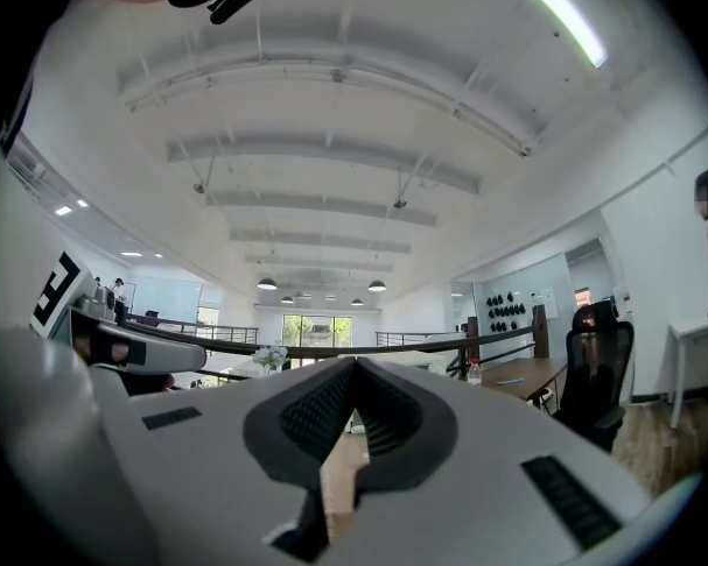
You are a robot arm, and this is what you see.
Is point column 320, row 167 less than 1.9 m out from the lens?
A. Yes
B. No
B
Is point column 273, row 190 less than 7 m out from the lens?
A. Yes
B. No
A
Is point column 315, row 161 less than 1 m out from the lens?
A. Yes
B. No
B
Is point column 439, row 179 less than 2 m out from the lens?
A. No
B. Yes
A
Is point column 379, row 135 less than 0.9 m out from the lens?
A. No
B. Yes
A
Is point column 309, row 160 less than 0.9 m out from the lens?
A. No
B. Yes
A
